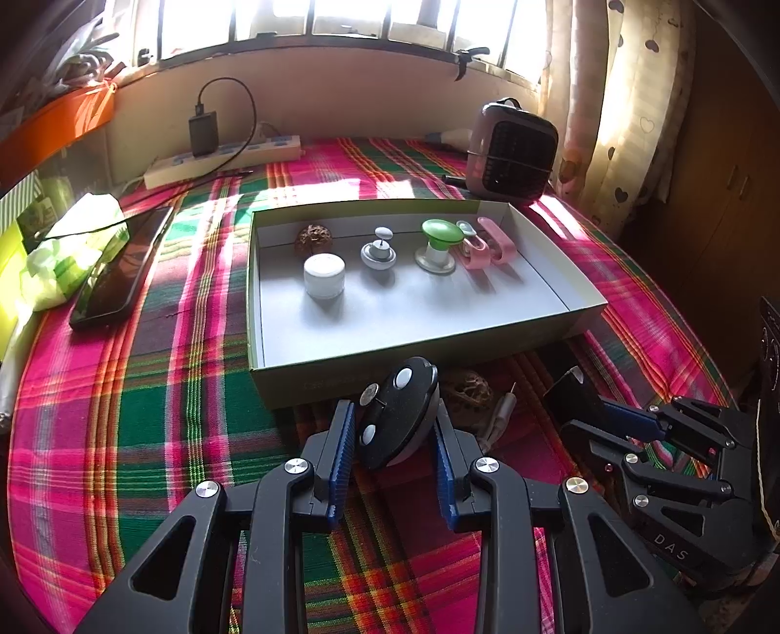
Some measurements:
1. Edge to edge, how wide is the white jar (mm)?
27 mm
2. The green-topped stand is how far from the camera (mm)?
216 mm
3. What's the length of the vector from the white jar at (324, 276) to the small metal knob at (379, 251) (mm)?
48 mm
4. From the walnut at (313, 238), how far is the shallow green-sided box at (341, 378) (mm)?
115 mm
